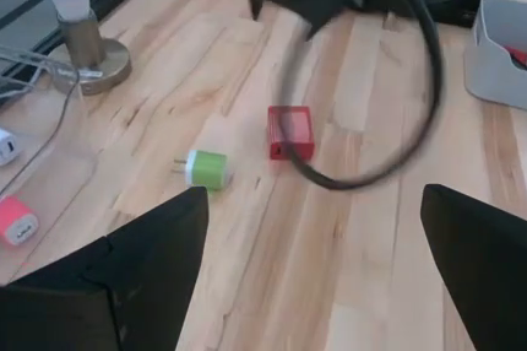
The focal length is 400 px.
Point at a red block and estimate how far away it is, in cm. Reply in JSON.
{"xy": [291, 133], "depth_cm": 42.5}
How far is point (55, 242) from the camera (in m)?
0.346
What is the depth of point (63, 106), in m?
0.462
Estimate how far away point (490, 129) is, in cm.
49.1
